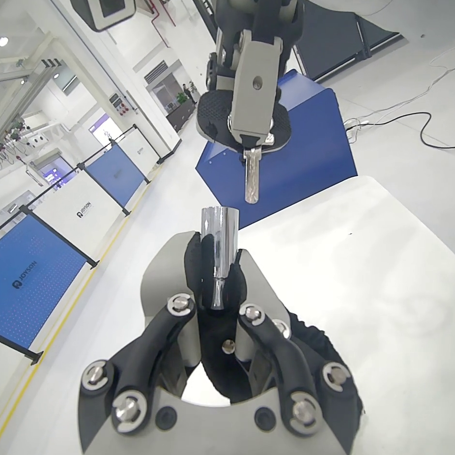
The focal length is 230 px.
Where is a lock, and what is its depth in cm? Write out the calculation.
Pixel: (218, 248)
Opposite edges: (215, 308), (220, 206)
Span in pixels = √((220 − 215)² + (308 − 206)²) = 102 px
Actual span ≈ 5.1 cm
Distance from the camera = focal length × actual span ÷ span in pixels = 230 × 5.1 ÷ 102 = 11.5 cm
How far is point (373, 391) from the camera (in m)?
0.282
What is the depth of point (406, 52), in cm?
245.3
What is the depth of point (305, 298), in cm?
43.4
